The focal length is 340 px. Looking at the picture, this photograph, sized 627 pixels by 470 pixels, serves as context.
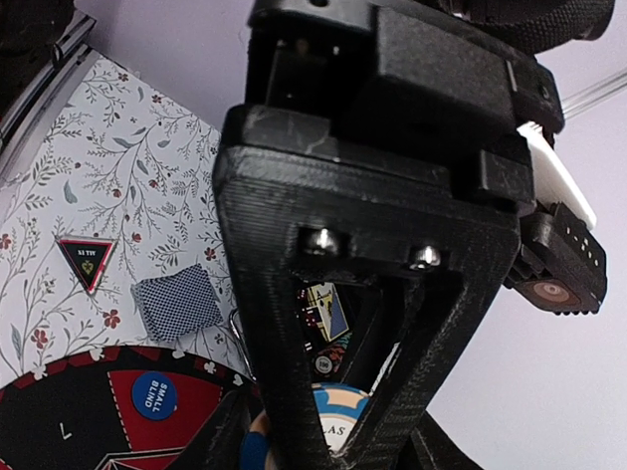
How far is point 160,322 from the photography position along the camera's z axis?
11.91 inches

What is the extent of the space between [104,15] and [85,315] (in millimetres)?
448

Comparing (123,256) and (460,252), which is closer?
(460,252)

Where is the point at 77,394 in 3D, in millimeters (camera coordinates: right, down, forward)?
(-203, 138, 220)

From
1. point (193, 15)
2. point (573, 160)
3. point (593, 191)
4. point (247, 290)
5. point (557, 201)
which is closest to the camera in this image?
point (247, 290)

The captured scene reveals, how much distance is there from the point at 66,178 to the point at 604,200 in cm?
86.3

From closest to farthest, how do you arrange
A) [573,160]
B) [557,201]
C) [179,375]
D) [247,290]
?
[247,290] → [557,201] → [179,375] → [573,160]

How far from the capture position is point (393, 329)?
0.331 feet

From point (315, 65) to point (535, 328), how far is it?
2.144 feet

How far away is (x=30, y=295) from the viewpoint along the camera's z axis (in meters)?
0.222

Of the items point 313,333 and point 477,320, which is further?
point 313,333

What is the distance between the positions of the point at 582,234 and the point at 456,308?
0.071 m

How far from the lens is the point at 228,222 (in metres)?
0.054

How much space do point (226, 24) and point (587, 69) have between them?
2.392 feet

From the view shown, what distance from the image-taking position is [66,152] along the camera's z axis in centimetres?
29.7

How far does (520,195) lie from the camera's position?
0.197 ft

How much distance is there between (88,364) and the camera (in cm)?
24.1

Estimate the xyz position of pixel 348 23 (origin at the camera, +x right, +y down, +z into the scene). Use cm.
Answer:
(0.5, -3.1, 4.3)

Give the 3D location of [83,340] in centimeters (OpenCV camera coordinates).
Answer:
(-20.9, 9.6, 24.9)

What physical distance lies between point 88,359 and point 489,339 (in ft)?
2.084

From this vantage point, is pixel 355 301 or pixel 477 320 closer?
pixel 477 320

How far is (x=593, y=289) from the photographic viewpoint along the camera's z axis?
89 millimetres

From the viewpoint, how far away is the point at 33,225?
245mm
